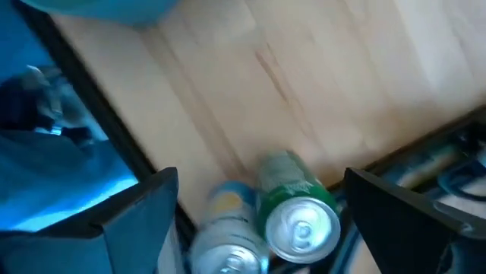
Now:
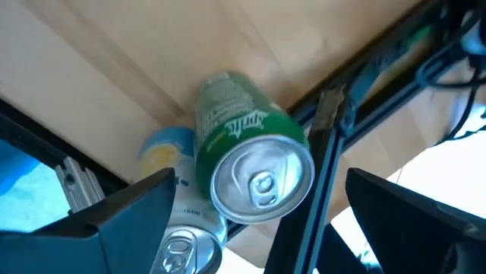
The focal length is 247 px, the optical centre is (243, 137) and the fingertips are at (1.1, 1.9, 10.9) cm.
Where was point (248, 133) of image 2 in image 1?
[299, 194]
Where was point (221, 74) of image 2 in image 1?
[282, 151]
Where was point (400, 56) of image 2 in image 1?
[426, 163]
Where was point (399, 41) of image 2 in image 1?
[423, 152]
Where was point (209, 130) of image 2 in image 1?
[273, 187]
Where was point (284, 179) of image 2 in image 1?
[318, 231]
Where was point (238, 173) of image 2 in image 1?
[287, 219]
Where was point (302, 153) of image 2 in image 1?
[333, 215]
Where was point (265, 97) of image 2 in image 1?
[312, 174]
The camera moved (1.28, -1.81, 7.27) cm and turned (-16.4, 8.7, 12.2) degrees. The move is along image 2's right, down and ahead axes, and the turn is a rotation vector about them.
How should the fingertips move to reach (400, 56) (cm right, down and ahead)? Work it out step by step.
In image 1: (426, 163)
Lens distortion: small
Without the rotation = (426, 163) rotated by (16.4, -8.7, -12.2) degrees = (372, 60)
Parallax in x = 372 − 400 = -28 px
Pixels from centre = 372 − 243 = 129 px
Depth = (focal length × move right − pixels from centre × move ahead) / parallax = (247 × 1.28 − 129 × 7.27) / (-28) = (316.16 − 937.83) / (-28) = -621.67 / (-28) = 22.2 cm
Right of the camera ≈ 14.3 cm
Down from the camera ≈ -7.3 cm
From the fingertips = (right, down, depth) − fingertips = (14.3, -7.3, 22.2) − (1.1, 1.9, 10.9) = (13.2, -9.2, 11.3) cm
If I closed now, would that point be between the fingertips? no
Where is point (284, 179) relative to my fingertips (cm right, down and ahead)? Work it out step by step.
In image 1: (318, 231)
Lens distortion: small
Without the rotation = (318, 231) rotated by (16.4, -8.7, -12.2) degrees = (285, 142)
Parallax in y = 142 − 179 = -37 px
Pixels from centre = 142 − 137 = 5 px
Depth = (focal length × move down − pixels from centre × move ahead) / parallax = (247 × (-1.81) − 5 × 7.27) / (-37) = (-447.07 − 36.35) / (-37) = -483.42 / (-37) = 13.1 cm
Right of the camera = (x − centre x) × depth / focal length = (284 − 243) × 13.1 / 247 = 2.2 cm
Down from the camera = (y − centre y) × depth / focal length = (179 − 137) × 13.1 / 247 = 2.2 cm
From the fingertips = (right, down, depth) − fingertips = (2.2, 2.2, 13.1) − (1.1, 1.9, 10.9) = (1.1, 0.3, 2.2) cm
If I closed now, would that point be between the fingertips? no
